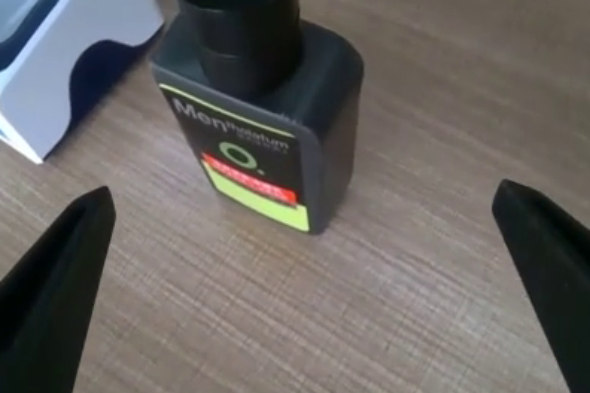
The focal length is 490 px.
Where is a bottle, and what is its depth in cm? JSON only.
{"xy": [258, 107], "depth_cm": 13.7}
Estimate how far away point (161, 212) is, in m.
0.242
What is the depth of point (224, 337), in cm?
21.8
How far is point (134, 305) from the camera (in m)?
0.229
